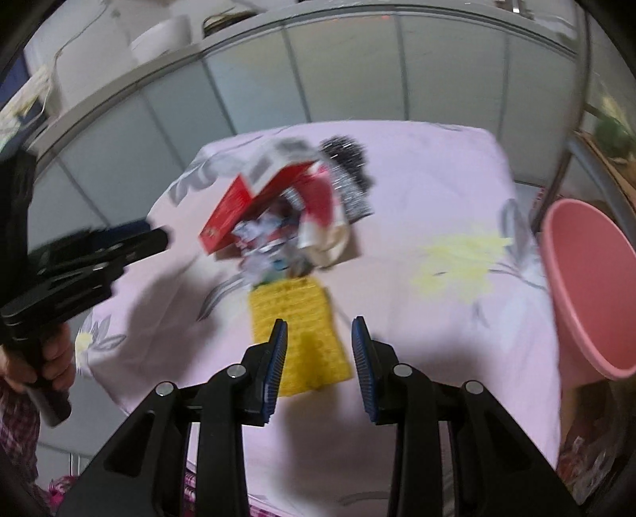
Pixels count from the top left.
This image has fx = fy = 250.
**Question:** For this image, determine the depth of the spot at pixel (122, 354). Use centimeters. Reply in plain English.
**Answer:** Seen from the camera, the spot at pixel (122, 354) lies at a depth of 19.1 centimeters.

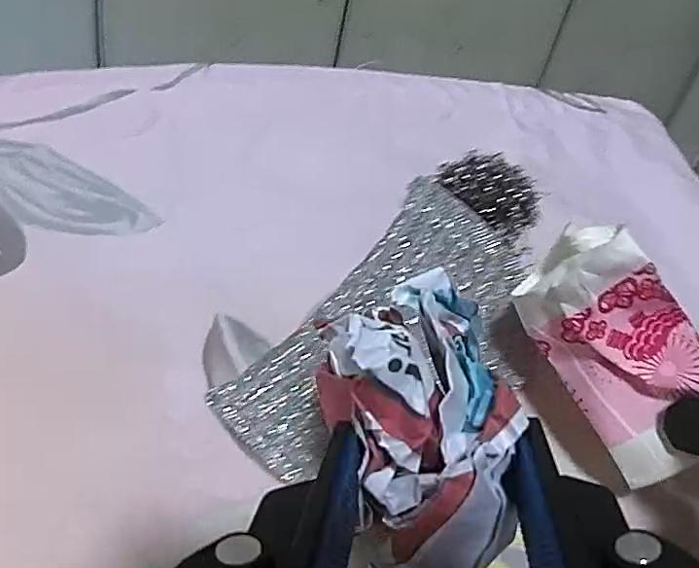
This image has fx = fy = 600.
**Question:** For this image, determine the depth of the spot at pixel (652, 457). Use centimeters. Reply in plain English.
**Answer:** Seen from the camera, the spot at pixel (652, 457) lies at a depth of 17.8 centimeters.

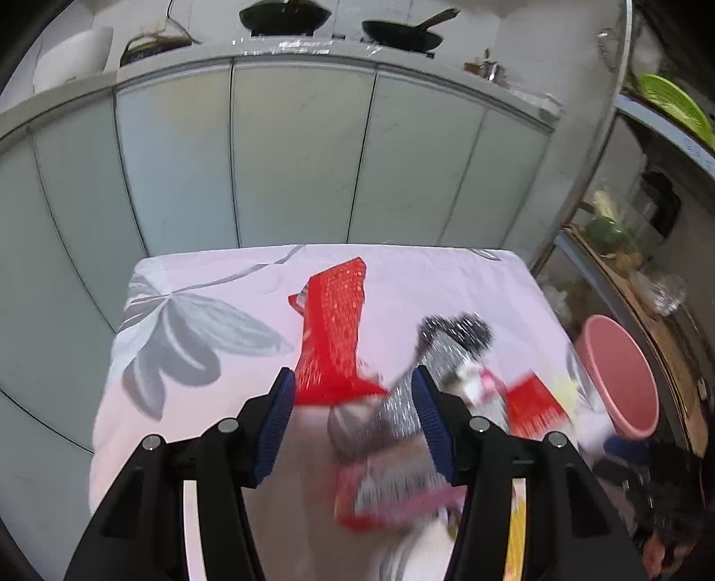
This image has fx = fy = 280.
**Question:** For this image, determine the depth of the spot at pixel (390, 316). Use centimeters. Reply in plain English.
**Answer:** Seen from the camera, the spot at pixel (390, 316) lies at a depth of 26.7 centimeters.

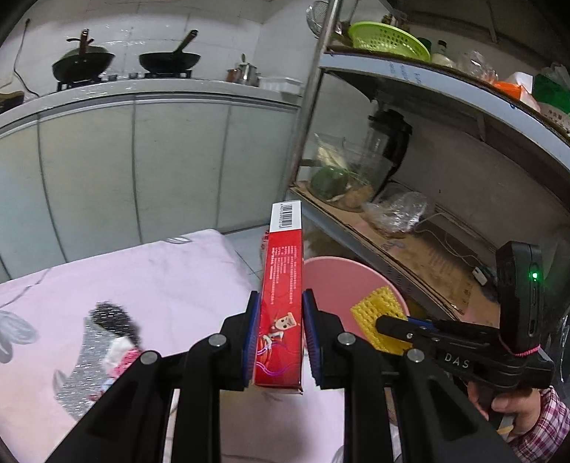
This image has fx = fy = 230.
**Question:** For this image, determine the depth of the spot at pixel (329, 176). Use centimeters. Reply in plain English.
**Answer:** Seen from the camera, the spot at pixel (329, 176) lies at a depth of 56.4 centimeters.

